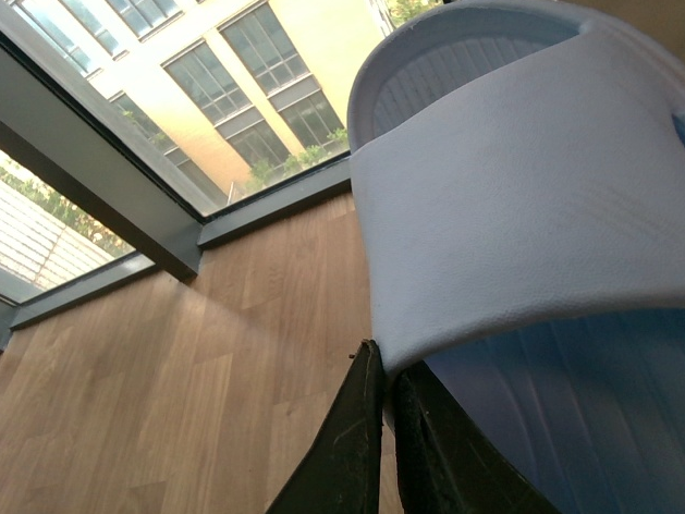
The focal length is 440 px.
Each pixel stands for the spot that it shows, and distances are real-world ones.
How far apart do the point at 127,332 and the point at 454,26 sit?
123.2cm

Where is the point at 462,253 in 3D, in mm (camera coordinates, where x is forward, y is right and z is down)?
(86, 24, -1)

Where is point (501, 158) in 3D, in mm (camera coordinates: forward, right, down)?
(96, 35, -22)

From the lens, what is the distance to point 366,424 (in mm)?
72

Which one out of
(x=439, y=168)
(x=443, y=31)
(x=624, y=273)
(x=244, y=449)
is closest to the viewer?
(x=624, y=273)

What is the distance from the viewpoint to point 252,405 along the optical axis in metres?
0.819

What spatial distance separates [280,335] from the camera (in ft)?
2.921

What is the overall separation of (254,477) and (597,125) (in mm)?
775

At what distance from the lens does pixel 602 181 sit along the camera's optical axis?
0.086 m

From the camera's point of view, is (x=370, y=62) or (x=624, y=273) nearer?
(x=624, y=273)

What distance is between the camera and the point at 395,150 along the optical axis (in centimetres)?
12.1

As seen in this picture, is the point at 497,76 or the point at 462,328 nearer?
the point at 462,328

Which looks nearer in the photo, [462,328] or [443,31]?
[462,328]

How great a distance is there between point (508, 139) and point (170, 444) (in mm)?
938

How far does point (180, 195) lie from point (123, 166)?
0.175m

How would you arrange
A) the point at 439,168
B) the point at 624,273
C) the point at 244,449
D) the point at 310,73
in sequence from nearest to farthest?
the point at 624,273 < the point at 439,168 < the point at 244,449 < the point at 310,73

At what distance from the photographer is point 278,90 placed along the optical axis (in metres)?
1.063

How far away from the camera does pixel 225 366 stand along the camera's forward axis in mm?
914

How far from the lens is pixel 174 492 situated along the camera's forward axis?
2.571 ft

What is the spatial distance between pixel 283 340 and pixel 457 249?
2.697ft

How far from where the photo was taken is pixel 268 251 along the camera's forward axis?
3.568 feet

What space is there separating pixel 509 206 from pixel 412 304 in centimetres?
2.8

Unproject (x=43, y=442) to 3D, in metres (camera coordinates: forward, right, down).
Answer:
(1.058, -0.739, 0.458)
